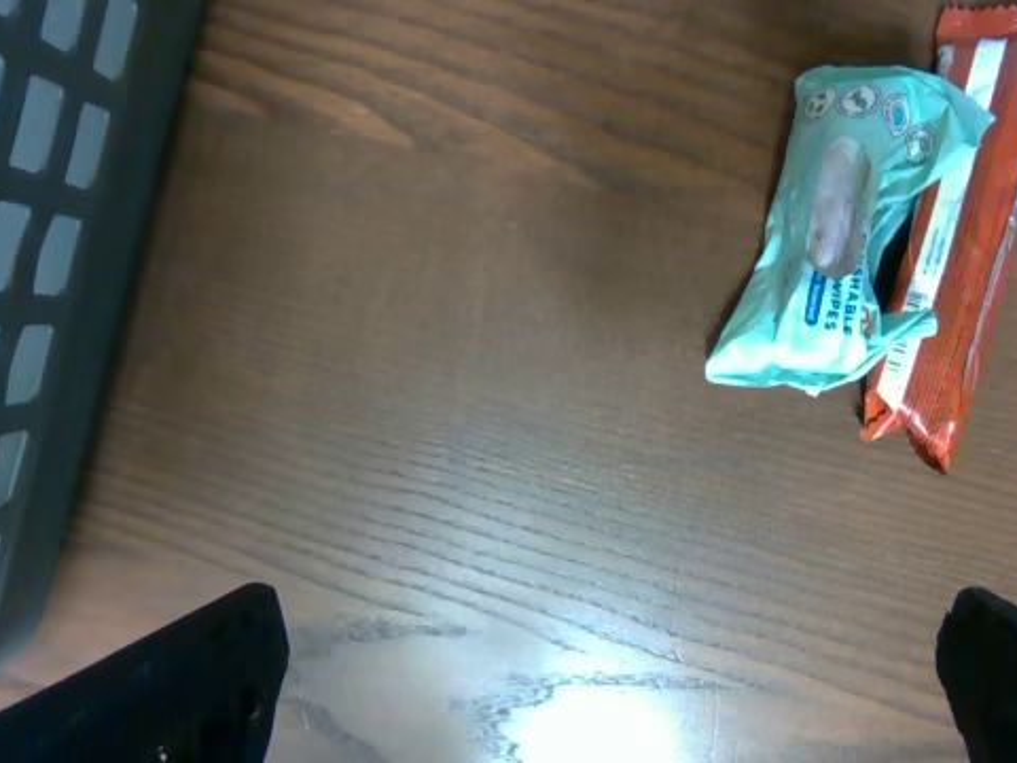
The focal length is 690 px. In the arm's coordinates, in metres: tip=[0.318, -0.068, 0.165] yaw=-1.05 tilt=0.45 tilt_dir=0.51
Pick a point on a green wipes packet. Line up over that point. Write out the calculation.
Green wipes packet: at (890, 126)
Going straight down, the gripper lands at: (599, 464)
Error right in the image ≈ 0.093 m
Error up in the image ≈ 0.118 m
Image right, in the arm's axes = (cos(yaw), sin(yaw)) = (cos(-1.05), sin(-1.05)) = (0.498, -0.867)
Image up, in the arm's axes = (-sin(yaw), cos(yaw)) = (0.867, 0.498)
Move = error right × image right + error up × image up = 0.093 × (0.498, -0.867) + 0.118 × (0.867, 0.498) = (0.149, -0.022) m
Target = tip + move = (0.318, -0.068) + (0.149, -0.022) = (0.467, -0.090) m
Distance to move = √(0.149² + (-0.022)²) = 0.151 m
Lined up before moving (within 0.02 m)? 0.151 ≥ 0.02, so no
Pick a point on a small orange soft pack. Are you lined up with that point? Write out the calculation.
Small orange soft pack: at (1009, 45)
Going straight down, the gripper lands at: (599, 464)
Error right in the image ≈ 0.138 m
Error up in the image ≈ 0.150 m
Image right, in the arm's axes = (cos(yaw), sin(yaw)) = (cos(-1.05), sin(-1.05)) = (0.498, -0.867)
Image up, in the arm's axes = (-sin(yaw), cos(yaw)) = (0.867, 0.498)
Move = error right × image right + error up × image up = 0.138 × (0.498, -0.867) + 0.150 × (0.867, 0.498) = (0.199, -0.045) m
Target = tip + move = (0.318, -0.068) + (0.199, -0.045) = (0.517, -0.113) m
Distance to move = √(0.199² + (-0.045)²) = 0.204 m
Lined up (within 0.02 m)? 0.204 ≥ 0.02, so no
